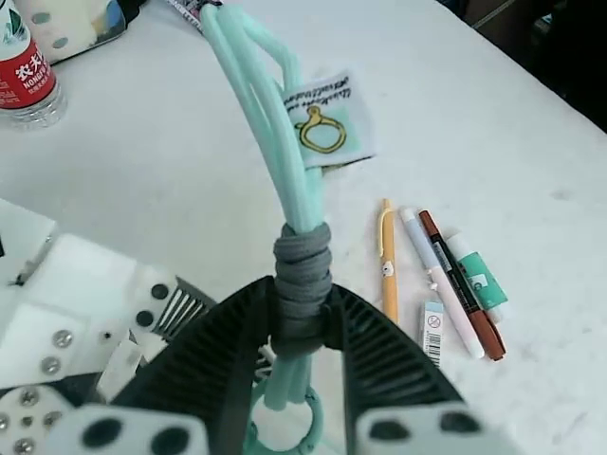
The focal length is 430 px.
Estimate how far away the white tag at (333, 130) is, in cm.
12.9
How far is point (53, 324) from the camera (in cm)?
13.5
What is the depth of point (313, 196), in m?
0.12
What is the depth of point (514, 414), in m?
0.34
